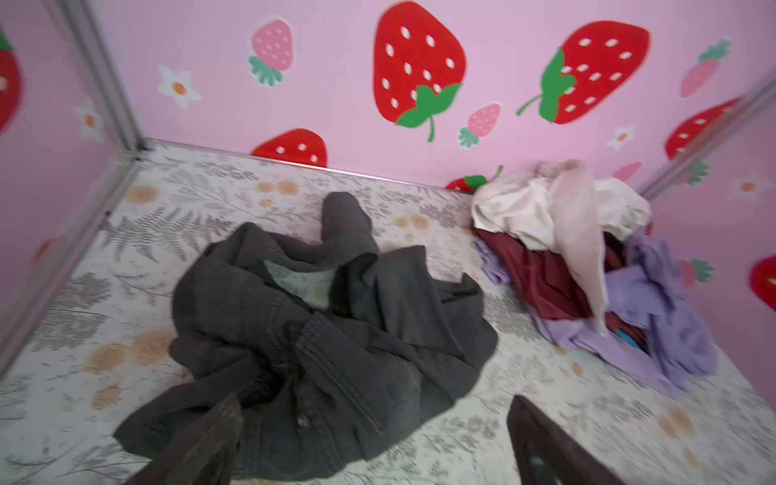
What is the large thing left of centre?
A crumpled dark grey garment

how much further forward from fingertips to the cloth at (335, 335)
10.1 cm along the approach axis.

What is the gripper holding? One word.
Nothing

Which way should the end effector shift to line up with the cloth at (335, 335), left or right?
Left, that's it.

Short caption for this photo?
Crumpled clothes near strawberry-patterned pink walls

